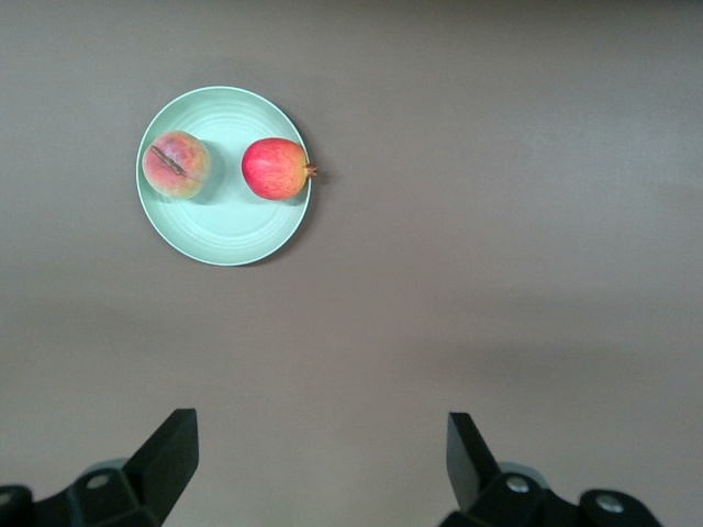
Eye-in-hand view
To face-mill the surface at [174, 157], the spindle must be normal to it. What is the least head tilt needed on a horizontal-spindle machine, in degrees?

74

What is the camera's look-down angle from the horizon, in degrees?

81

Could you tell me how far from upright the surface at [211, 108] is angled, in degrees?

69

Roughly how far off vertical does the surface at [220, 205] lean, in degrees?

89

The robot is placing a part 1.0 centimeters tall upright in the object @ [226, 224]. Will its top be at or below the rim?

yep

